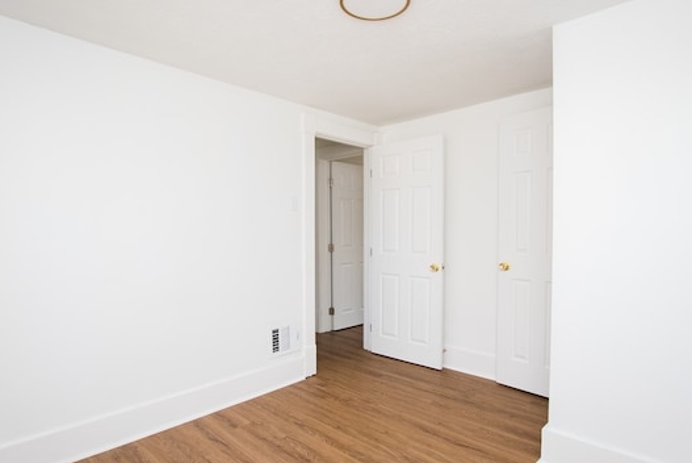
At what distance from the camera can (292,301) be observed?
3.36m

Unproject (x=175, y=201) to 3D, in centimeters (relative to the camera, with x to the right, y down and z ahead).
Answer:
(-114, -20, 265)

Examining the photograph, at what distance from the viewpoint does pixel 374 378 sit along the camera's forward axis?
11.2ft

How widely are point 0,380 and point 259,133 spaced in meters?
2.17

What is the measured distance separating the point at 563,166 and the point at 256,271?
7.26 ft

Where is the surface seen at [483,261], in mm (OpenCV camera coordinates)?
(1206, 260, 3455)

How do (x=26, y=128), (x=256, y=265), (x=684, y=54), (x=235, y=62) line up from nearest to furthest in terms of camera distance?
(x=684, y=54), (x=26, y=128), (x=235, y=62), (x=256, y=265)

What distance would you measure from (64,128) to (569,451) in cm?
321

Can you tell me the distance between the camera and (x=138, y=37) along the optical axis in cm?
223

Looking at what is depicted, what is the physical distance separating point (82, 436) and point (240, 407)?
3.18 feet

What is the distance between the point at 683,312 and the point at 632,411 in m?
0.53

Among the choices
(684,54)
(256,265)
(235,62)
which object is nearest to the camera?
(684,54)

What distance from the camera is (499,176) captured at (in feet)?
10.6

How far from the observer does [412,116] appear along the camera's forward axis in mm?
3815

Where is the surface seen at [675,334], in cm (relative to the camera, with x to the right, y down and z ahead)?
(149, 47, 177)

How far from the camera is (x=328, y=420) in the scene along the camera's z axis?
8.70ft

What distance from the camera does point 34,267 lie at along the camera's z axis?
2.11m

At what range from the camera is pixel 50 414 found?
2141 millimetres

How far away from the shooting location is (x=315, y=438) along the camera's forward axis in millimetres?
2418

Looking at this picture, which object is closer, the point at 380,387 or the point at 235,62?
the point at 235,62

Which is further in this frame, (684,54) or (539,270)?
(539,270)

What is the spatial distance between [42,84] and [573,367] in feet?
10.4

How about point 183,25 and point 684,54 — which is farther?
point 183,25
